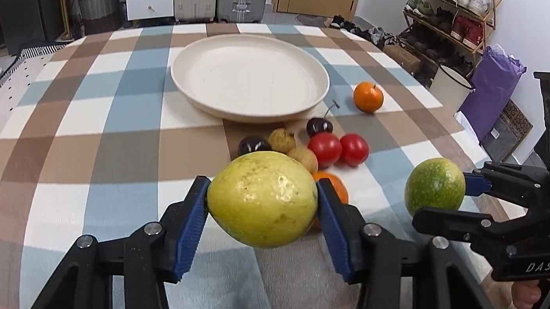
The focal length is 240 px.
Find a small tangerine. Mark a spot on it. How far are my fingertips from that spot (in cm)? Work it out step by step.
Where the fingertips would meet: at (262, 182), depth ~ 13.1 cm
Small tangerine: at (368, 97), depth ~ 34.2 cm
Ahead = object depth - fingertip depth = 34.2 - 13.1 = 21.1 cm
Right of the fingertips ~ 16.1 cm
Down from the fingertips ~ -6.8 cm
Distance = sqrt(ahead**2 + right**2 + down**2) = sqrt(21.1**2 + 16.1**2 + (-6.8)**2) = 27.4 cm
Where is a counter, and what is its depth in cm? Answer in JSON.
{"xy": [73, 117], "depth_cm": 25.4}
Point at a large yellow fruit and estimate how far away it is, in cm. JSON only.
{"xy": [262, 199], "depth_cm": 9.0}
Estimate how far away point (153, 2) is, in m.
1.69
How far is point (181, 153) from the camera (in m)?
0.25
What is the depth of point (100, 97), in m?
0.29
